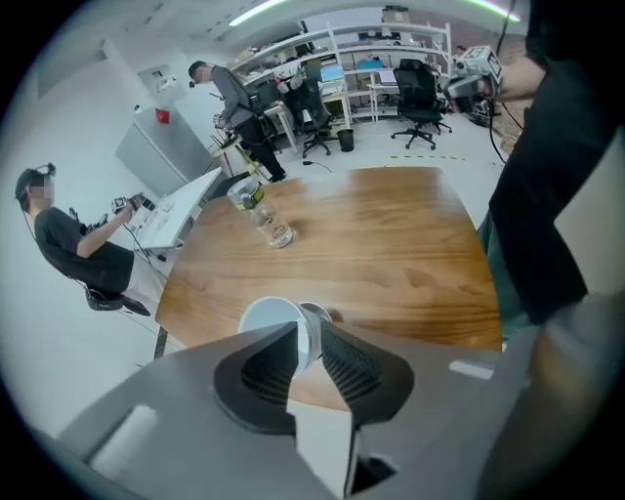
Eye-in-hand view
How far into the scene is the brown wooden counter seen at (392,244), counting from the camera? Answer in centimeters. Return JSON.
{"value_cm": 29.4}

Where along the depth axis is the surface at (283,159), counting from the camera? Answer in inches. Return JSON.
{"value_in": 86.7}

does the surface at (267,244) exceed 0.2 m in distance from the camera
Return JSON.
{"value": true}

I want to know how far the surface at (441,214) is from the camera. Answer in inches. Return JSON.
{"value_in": 11.4}

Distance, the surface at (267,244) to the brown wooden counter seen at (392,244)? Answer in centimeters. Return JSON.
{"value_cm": 30.9}

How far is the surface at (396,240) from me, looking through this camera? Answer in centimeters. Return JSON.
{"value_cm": 29.5}

